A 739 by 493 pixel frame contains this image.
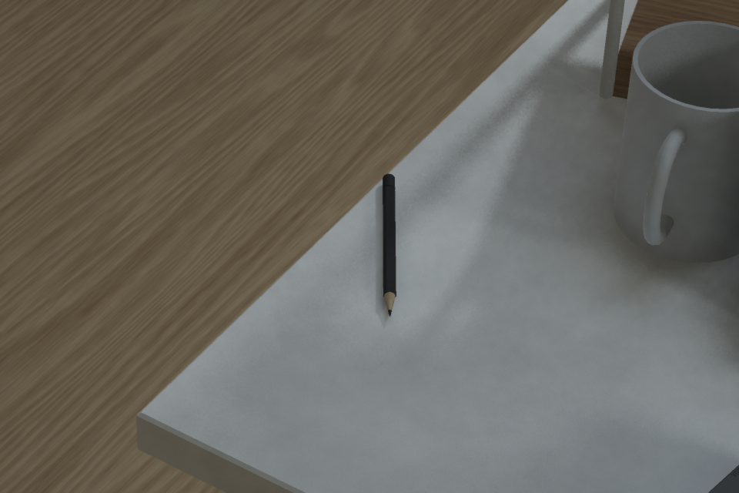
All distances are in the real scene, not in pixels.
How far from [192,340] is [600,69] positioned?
1.01 metres

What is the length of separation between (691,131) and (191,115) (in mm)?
1501

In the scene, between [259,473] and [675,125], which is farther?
[675,125]

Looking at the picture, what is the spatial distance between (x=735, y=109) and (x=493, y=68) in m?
1.56

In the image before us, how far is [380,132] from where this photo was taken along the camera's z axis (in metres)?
2.80

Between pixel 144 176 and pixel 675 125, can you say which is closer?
pixel 675 125

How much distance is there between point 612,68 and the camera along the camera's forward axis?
153.4 cm

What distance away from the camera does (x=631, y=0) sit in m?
1.64

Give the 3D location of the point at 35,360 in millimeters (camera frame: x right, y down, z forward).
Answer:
(-350, 119, 2474)

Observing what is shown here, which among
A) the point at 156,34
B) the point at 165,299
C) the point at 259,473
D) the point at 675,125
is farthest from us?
the point at 156,34

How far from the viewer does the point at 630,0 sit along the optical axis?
1.64m

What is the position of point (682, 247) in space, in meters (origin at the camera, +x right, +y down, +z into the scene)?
(0.188, 0.001, 1.418)

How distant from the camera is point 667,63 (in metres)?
1.43

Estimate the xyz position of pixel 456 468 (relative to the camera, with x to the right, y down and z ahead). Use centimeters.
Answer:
(4.8, 12.1, 128.5)

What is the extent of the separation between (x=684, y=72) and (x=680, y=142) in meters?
0.10

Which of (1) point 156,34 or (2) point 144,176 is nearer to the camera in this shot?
(2) point 144,176

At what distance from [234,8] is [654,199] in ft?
5.52

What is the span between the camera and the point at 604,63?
5.033 ft

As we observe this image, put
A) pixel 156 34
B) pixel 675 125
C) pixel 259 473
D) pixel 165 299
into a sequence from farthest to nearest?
pixel 156 34 → pixel 165 299 → pixel 675 125 → pixel 259 473

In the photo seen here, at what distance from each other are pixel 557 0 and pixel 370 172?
438mm

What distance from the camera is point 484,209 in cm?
145.7

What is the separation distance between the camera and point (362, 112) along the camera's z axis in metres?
2.83

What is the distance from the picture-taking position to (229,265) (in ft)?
8.54
